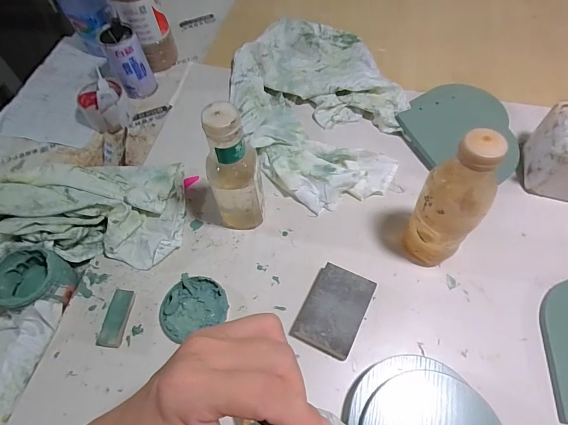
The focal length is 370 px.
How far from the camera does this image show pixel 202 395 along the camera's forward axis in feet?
0.559

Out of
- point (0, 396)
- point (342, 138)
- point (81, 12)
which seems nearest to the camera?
point (0, 396)

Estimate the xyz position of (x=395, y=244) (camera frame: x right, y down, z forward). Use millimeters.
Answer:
(155, 45, 511)

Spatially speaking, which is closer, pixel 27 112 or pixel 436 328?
pixel 436 328

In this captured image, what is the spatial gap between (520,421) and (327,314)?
237 mm

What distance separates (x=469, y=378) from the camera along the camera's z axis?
427mm

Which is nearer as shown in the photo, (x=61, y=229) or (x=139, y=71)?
(x=61, y=229)

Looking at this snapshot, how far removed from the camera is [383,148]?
0.606 m

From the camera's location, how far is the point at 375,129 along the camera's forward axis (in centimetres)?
62.7

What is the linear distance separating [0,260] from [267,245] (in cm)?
33.9

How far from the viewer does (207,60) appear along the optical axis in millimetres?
766

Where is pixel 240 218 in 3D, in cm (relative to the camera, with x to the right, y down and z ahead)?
(-6.1, 0.9, 51.5)

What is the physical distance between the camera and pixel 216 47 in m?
0.786

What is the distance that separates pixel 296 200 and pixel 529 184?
34.4cm

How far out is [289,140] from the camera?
1.909 feet

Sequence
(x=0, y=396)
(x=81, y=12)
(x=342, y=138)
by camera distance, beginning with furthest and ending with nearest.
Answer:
(x=81, y=12)
(x=342, y=138)
(x=0, y=396)

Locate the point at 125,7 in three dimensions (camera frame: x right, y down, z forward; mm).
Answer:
(-273, -356, 634)

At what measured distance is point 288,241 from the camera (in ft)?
1.709

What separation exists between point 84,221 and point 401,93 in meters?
0.534

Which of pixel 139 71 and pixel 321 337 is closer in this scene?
pixel 321 337

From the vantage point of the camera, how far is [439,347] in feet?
1.456

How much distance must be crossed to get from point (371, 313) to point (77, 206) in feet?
1.329

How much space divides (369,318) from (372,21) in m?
0.637
